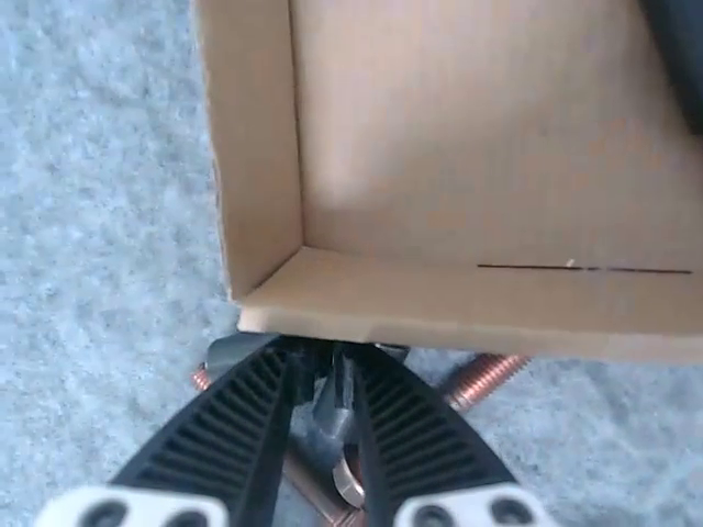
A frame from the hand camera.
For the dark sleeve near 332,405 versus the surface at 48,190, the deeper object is the surface at 48,190.
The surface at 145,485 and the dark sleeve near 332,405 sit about 63 millimeters from each other.
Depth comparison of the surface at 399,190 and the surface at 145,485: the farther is the surface at 399,190.
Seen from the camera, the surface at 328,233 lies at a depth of 155 millimeters.
